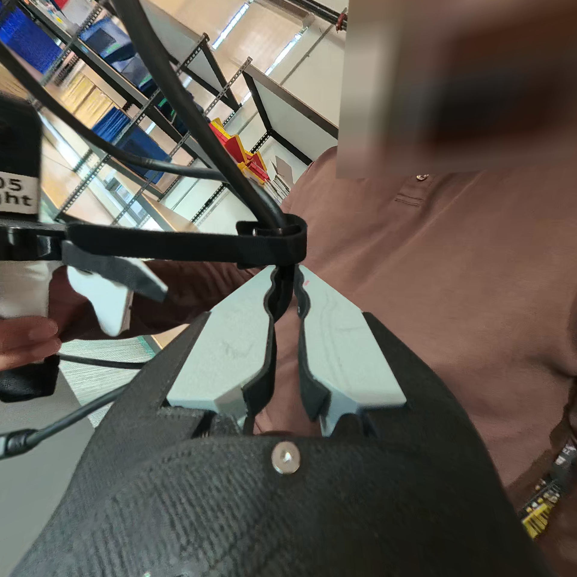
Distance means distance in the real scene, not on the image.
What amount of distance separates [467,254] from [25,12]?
4.84m

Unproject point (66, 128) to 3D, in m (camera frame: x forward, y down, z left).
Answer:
(2.981, -1.967, 2.733)

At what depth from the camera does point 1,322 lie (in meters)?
0.16

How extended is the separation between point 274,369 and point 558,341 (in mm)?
211

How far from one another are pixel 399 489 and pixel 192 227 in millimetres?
2215

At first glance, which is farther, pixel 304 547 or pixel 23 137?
pixel 23 137

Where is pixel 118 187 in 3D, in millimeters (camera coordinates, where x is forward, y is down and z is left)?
(2776, -1156, 1953)

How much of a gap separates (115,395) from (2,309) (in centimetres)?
9.4

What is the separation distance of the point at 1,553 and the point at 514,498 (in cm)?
37.7

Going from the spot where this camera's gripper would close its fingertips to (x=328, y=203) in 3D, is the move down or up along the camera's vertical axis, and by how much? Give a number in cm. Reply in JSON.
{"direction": "up", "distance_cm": 8.5}

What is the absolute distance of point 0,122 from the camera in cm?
15.3

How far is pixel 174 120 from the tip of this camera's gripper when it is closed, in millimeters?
2542

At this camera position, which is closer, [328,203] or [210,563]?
[210,563]

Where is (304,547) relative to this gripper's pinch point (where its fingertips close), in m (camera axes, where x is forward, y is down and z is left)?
(-0.113, 0.057, -0.003)

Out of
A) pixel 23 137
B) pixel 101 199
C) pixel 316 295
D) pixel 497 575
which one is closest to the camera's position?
pixel 497 575

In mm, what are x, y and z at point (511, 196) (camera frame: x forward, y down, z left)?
(178, -68, -164)

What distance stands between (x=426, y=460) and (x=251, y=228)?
0.11 metres

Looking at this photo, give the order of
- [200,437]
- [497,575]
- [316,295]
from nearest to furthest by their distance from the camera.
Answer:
[497,575]
[200,437]
[316,295]

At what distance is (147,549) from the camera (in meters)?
0.04

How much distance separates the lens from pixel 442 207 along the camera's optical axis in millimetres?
213

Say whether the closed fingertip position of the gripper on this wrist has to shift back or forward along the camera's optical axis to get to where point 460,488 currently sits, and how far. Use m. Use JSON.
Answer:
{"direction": "back", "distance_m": 0.104}

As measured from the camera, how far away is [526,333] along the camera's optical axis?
0.17 metres

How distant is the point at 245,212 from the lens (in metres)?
2.22

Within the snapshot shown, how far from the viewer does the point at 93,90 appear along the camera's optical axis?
2156mm

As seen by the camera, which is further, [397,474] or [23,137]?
[23,137]

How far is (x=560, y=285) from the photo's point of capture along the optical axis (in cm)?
16.8

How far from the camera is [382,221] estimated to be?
245mm
